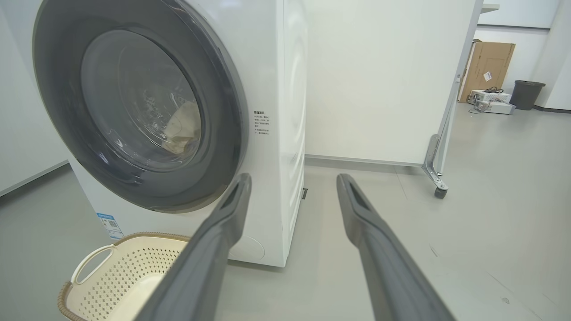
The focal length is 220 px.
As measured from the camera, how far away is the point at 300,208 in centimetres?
85.0

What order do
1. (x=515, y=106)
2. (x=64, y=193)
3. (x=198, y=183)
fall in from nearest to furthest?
(x=198, y=183) < (x=64, y=193) < (x=515, y=106)

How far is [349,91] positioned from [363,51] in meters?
0.150

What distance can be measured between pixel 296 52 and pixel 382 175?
0.784 m

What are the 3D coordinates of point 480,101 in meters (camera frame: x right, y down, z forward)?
(2.097, -0.813, 2.255)

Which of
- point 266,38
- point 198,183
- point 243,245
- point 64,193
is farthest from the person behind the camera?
point 64,193

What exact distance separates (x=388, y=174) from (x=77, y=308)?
1.163 metres

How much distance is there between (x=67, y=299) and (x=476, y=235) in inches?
42.80

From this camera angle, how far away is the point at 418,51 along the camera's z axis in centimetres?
78.6

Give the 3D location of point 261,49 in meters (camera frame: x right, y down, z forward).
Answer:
(-0.039, -0.202, 0.340)

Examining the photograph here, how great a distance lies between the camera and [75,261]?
61.7 centimetres

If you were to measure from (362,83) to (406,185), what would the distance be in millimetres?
487

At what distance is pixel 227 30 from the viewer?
0.336 meters

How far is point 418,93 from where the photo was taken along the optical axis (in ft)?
2.798

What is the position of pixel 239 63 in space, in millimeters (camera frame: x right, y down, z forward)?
(-76, -189, 357)

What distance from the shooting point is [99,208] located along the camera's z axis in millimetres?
599

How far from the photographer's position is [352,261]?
2.061 ft

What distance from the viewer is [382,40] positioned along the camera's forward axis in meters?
0.788

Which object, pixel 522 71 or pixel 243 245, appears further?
pixel 522 71

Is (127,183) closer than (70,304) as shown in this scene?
No

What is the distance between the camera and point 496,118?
78.01 inches

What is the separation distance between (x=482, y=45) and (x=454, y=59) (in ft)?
7.421

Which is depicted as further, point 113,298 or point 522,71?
point 522,71
